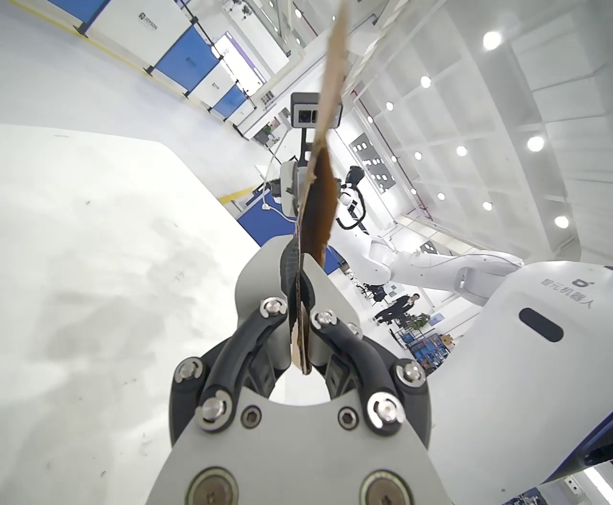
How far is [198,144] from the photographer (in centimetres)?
341.6

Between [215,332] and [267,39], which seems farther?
[267,39]

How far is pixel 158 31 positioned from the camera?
9.641ft

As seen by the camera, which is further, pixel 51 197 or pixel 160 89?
pixel 160 89

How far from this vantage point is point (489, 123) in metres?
6.85

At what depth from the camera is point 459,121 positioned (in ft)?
24.86

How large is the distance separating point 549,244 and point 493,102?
5.14 m

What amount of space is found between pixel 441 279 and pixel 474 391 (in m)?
0.28

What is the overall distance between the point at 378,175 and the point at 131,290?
9.99 meters

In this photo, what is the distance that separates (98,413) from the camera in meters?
0.19

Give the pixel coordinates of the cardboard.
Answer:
(322, 191)

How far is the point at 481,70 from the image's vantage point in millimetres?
6223

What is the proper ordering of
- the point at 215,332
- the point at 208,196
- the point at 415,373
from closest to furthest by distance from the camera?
the point at 415,373 < the point at 215,332 < the point at 208,196

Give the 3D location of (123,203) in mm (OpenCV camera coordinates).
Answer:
(-300, -96, 381)

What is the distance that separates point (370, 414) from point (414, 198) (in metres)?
10.56

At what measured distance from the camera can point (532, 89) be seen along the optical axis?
5.53m

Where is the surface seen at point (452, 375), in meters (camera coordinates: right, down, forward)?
(0.267, 0.202, 0.383)

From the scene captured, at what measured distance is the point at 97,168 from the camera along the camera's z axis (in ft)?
1.23
